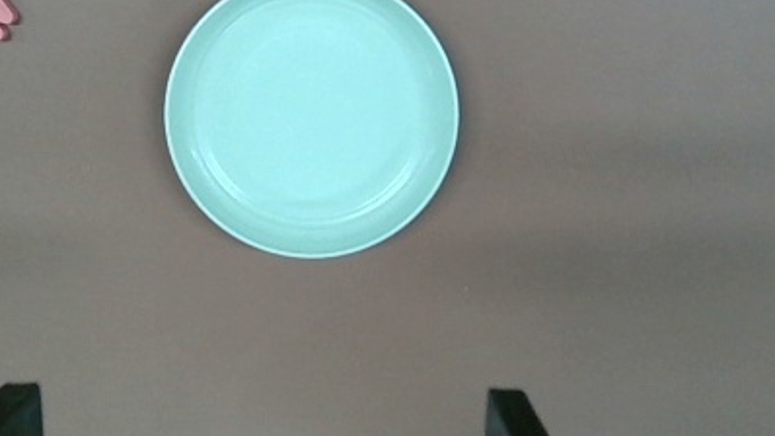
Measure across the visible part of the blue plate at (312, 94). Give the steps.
Actual size: about 19.7 cm
Edge pixels: (166, 114), (458, 114)
Apparent size = 458 - 166 = 292 px
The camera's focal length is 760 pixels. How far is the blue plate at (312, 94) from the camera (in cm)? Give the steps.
Distance = focal length * actual size / apparent size = 760 * 19.7 / 292 = 51.3 cm
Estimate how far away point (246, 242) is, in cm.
52.6
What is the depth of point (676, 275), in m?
0.555
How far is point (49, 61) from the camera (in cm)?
52.6
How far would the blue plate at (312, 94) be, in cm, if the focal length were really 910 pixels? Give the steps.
Distance = focal length * actual size / apparent size = 910 * 19.7 / 292 = 61.4 cm
